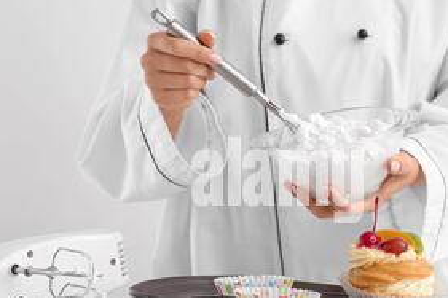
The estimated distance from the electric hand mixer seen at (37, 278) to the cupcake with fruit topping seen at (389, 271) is 0.34 meters.
